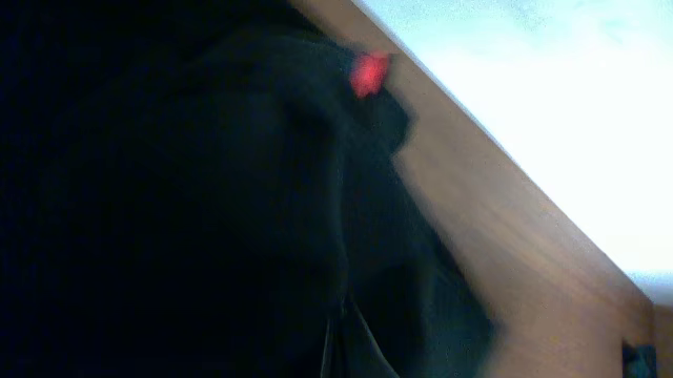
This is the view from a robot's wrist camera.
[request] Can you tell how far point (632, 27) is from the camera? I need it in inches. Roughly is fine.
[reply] 12 in.
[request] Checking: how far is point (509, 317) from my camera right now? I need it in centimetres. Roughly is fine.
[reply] 49 cm.
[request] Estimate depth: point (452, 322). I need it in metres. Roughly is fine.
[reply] 0.40 m.
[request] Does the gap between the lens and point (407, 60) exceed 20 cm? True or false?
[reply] True.
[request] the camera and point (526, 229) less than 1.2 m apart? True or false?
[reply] True.
